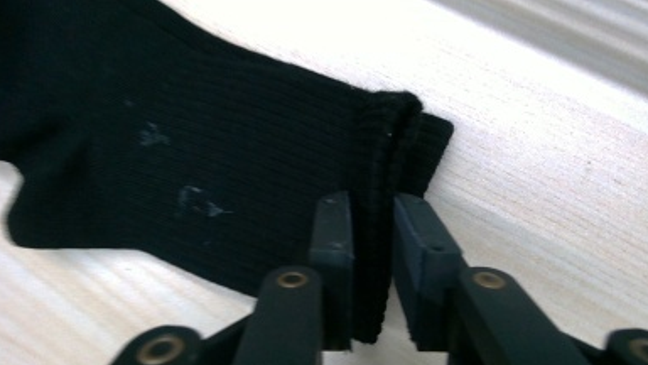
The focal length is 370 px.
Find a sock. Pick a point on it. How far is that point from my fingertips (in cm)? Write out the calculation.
Where the fingertips would meet: pixel (367, 222), depth ~ 11.2 cm
Sock: pixel (179, 141), depth ~ 12.1 cm
Ahead = object depth - fingertip depth = 12.1 - 11.2 = 0.9 cm
Right of the fingertips ~ -6.1 cm
Down from the fingertips ~ -2.6 cm
Distance = sqrt(ahead**2 + right**2 + down**2) = sqrt(0.9**2 + (-6.1)**2 + (-2.6)**2) = 6.7 cm
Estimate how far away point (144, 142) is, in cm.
12.4
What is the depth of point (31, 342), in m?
0.14
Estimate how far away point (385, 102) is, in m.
0.10
